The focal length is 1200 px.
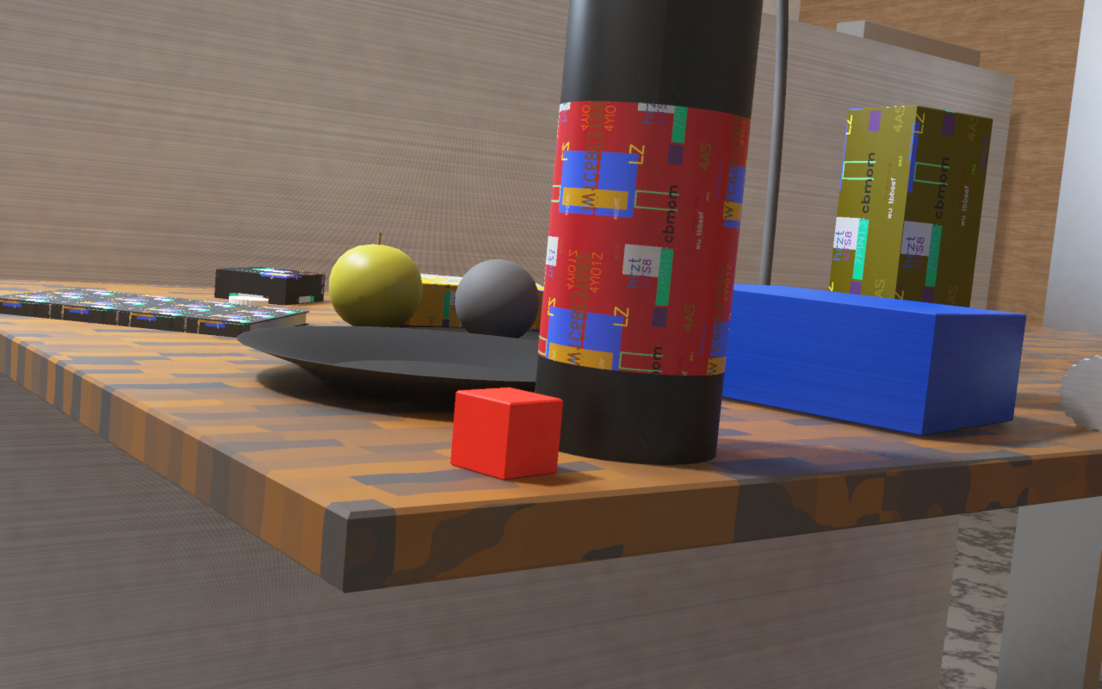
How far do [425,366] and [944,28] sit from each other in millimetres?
4684

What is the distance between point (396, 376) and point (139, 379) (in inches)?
5.73

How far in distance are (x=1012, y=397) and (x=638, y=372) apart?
13.68 inches

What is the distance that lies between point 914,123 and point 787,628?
128.3 centimetres

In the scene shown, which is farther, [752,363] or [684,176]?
[752,363]

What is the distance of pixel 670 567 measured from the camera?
5.786 feet

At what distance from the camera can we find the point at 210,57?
1.256 m

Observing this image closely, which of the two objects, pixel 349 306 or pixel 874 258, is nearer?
pixel 874 258

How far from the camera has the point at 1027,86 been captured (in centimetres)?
458.5

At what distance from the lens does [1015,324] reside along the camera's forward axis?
0.747 meters

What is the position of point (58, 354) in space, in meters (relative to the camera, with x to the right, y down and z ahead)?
(-0.286, 0.006, 0.701)

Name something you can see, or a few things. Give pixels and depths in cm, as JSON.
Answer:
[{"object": "box", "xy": [910, 204], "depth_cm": 82.8}]

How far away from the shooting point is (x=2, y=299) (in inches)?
34.51

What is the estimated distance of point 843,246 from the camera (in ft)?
2.881

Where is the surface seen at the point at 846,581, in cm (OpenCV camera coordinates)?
(49.6, 39.8, 201.9)

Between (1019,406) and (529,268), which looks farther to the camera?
(529,268)

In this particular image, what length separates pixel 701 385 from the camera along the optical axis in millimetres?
535

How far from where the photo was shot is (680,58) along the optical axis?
20.06 inches
